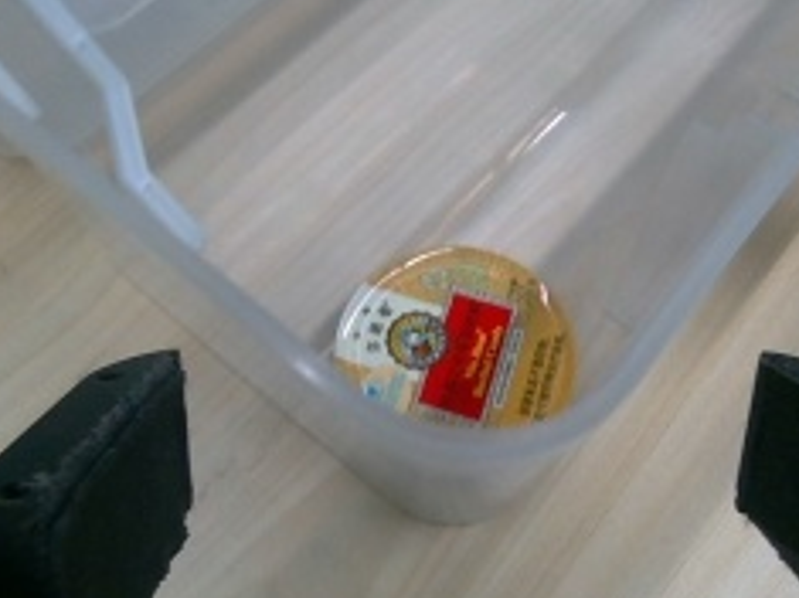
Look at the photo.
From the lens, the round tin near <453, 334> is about 8.4 inches away.
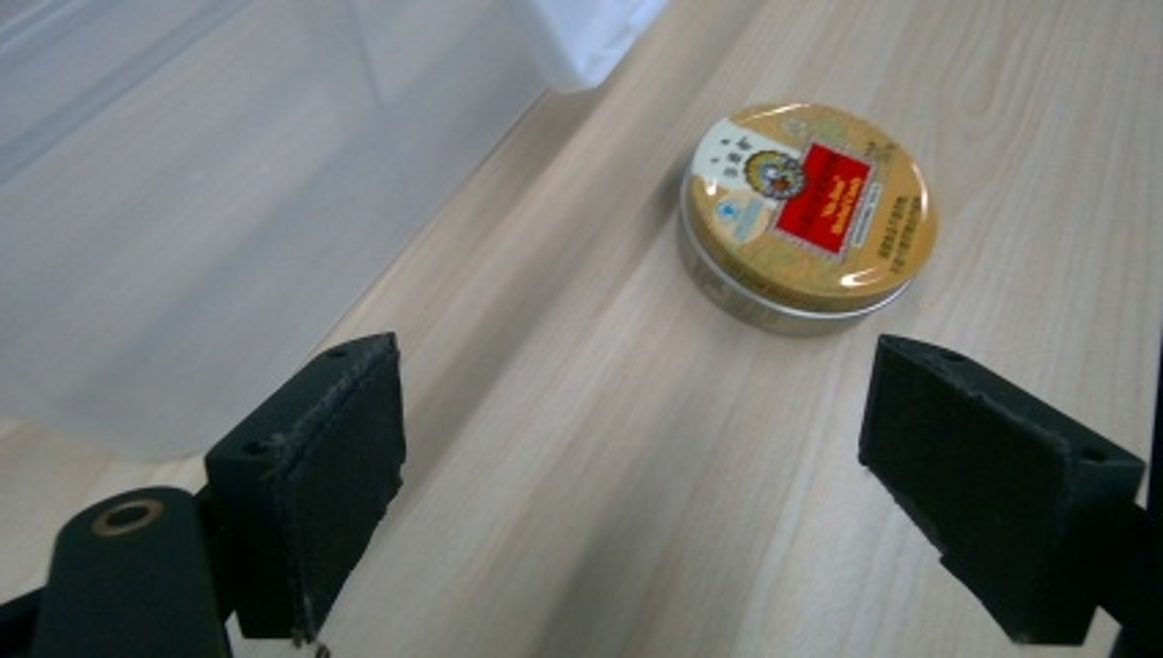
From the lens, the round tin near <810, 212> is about 6.4 inches away.
